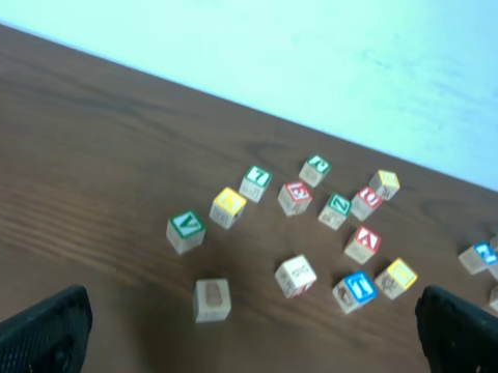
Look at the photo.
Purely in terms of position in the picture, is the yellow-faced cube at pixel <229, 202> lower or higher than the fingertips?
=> The yellow-faced cube at pixel <229, 202> is higher in the picture.
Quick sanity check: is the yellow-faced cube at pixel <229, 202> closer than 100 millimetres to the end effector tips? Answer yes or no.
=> No
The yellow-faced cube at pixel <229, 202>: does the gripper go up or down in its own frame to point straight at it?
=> In the gripper's frame, the vertical direction toward the yellow-faced cube at pixel <229, 202> is down.
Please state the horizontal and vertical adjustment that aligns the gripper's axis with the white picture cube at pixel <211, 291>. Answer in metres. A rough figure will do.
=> You'd move 0.04 metres to the left and 0.16 metres down.
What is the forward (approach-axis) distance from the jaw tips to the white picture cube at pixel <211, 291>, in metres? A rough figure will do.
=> The white picture cube at pixel <211, 291>: 0.17 metres.
